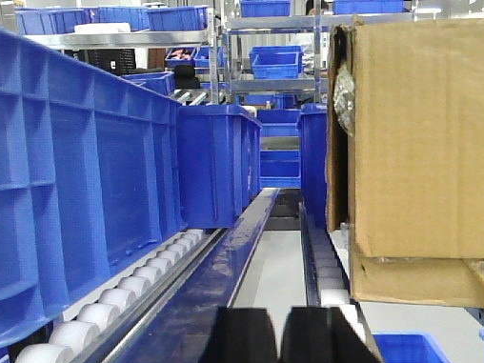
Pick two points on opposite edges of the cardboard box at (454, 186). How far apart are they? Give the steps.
Actual size: about 19.5 cm
Endpoints: (454, 20), (454, 306)
Size in pixels = 306 - 20 = 286 px
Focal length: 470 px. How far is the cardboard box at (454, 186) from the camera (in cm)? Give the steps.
Depth = focal length * actual size / size in pixels = 470 * 19.5 / 286 = 32.0 cm
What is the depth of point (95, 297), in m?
0.416
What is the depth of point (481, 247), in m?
0.318
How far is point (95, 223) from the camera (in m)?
0.354
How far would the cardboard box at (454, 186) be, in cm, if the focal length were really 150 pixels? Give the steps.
Depth = focal length * actual size / size in pixels = 150 * 19.5 / 286 = 10.2 cm
